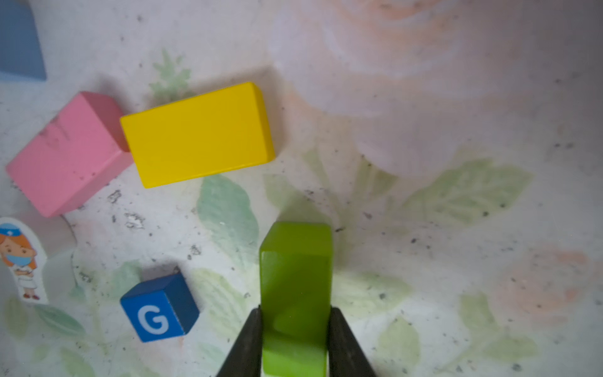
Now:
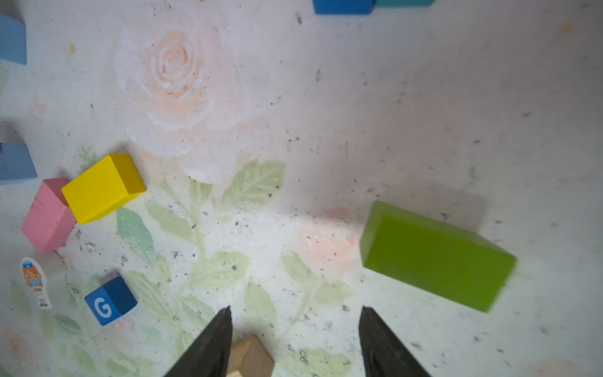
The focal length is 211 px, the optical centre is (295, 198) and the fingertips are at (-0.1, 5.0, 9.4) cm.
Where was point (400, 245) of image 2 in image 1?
out of view
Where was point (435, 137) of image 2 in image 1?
out of view
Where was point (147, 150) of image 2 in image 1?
[300, 93]
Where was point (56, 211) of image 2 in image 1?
[98, 155]
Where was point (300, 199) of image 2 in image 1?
[528, 230]
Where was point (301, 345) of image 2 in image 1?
out of view
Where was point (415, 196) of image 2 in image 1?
out of view
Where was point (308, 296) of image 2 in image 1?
[474, 347]
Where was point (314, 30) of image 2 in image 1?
out of view
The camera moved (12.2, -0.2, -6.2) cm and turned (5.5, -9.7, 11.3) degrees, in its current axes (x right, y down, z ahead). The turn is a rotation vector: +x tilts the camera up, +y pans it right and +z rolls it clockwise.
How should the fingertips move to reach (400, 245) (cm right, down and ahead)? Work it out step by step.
Same point in image 1: out of view, so can't triangulate
Depth by eye ≈ 10.5 cm
Right of the camera = (x - centre x) * depth / focal length = (400 - 295) * 10.5 / 211 = 5.2 cm
Down from the camera = (y - centre y) * depth / focal length = (245 - 198) * 10.5 / 211 = 2.3 cm
From the fingertips = (right, down, depth) - fingertips = (5.2, 2.3, 10.5) - (-0.1, 5.0, 9.4) = (5.3, -2.7, 1.1) cm
Is that point where the fingertips would close? no
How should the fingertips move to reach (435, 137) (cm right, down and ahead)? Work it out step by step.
Same point in image 1: out of view, so can't triangulate
Depth by eye ≈ 11.6 cm
Right of the camera ≈ 7.7 cm
Down from the camera ≈ -3.2 cm
From the fingertips = (right, down, depth) - fingertips = (7.7, -3.2, 11.6) - (-0.1, 5.0, 9.4) = (7.8, -8.2, 2.2) cm
Is that point where the fingertips would close? no
